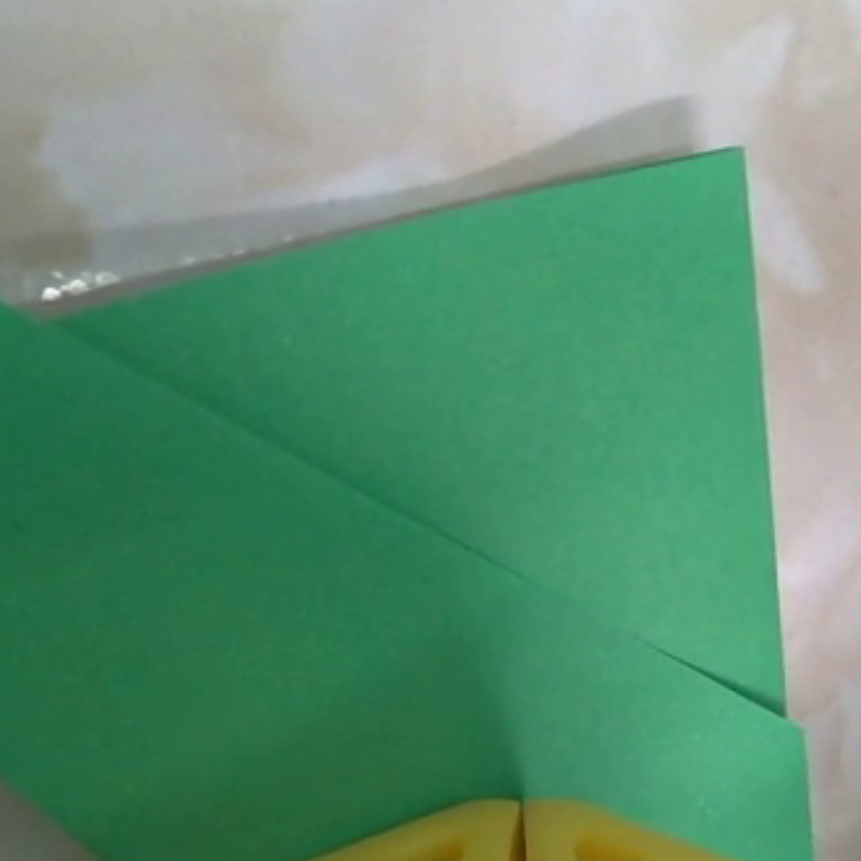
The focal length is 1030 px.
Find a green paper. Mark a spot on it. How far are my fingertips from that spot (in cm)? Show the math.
Where the fingertips would meet: at (518, 845), depth ~ 9.4 cm
Green paper: at (226, 663), depth ~ 7.3 cm
Ahead = object depth - fingertip depth = 7.3 - 9.4 = -2.1 cm
Right of the fingertips ~ -2.1 cm
Down from the fingertips ~ -2.0 cm
Total distance = sqrt(ahead**2 + right**2 + down**2) = sqrt((-2.1)**2 + (-2.1)**2 + (-2.0)**2) = 3.6 cm
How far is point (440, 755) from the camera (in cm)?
8.6
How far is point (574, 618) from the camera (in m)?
0.09
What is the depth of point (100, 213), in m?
0.07
